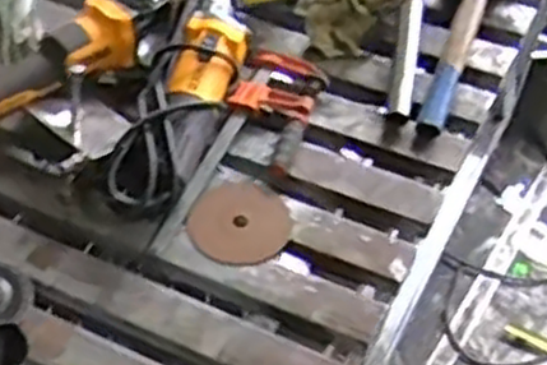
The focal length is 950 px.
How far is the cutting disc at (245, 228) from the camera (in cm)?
93.7
